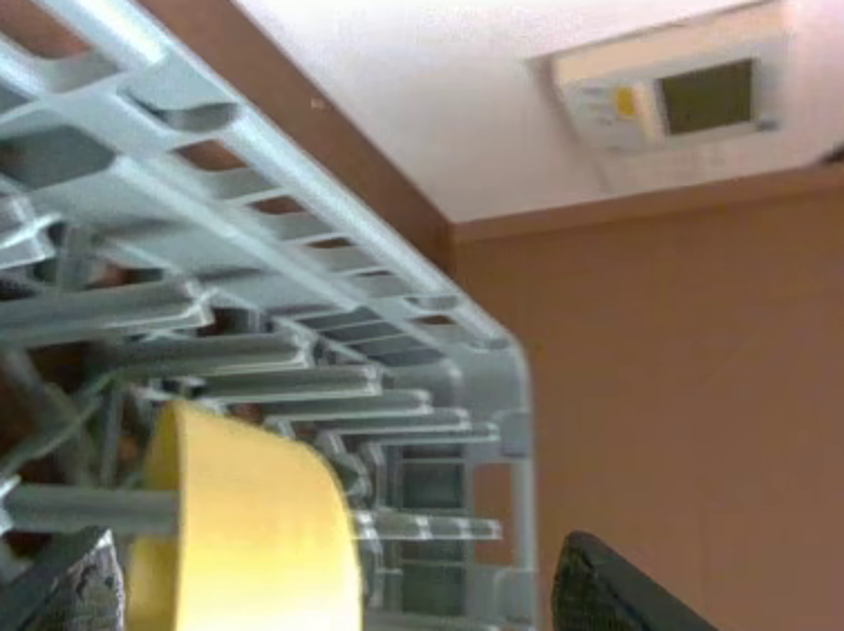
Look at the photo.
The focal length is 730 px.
The lateral correction needed for the dishwasher rack at (274, 314) is to the left.
The estimated depth of the dishwasher rack at (274, 314) from the camera is 35.5 cm.
